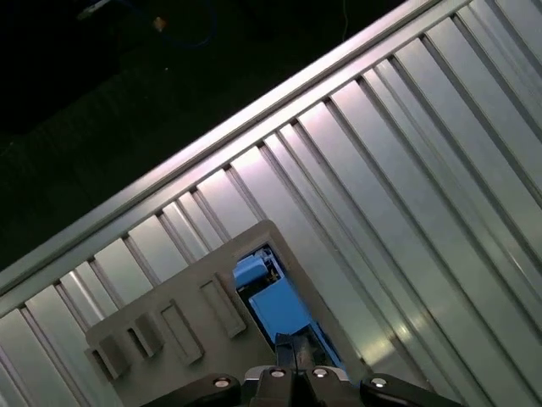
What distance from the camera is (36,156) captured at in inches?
44.04

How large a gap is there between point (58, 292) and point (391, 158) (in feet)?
1.144

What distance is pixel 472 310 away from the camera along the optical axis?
326 millimetres

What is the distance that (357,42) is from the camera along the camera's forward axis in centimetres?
33.3

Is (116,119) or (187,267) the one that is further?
(116,119)

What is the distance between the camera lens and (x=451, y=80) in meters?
0.336

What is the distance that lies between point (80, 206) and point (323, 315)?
3.433 ft

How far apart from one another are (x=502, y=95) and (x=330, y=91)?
0.174 meters

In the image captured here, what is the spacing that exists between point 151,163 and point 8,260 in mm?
572

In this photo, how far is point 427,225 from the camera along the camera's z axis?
1.076ft

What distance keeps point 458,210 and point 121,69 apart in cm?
117.9

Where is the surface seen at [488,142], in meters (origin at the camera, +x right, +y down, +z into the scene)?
(0.217, -0.066, 0.332)

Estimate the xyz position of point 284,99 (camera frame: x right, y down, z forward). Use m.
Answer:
(0.013, -0.107, 0.333)

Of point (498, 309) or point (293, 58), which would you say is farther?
point (293, 58)

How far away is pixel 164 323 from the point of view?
11.87 inches

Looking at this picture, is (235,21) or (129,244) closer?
(129,244)

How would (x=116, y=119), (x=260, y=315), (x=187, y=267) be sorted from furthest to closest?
(x=116, y=119) → (x=187, y=267) → (x=260, y=315)

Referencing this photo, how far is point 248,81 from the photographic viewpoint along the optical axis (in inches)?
44.61

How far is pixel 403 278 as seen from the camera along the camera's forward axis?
326 mm

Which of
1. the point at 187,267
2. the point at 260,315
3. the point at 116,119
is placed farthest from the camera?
the point at 116,119

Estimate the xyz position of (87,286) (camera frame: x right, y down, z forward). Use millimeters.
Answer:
(-176, 75, 319)

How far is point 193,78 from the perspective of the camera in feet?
3.738

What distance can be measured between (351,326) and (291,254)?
9.0 centimetres
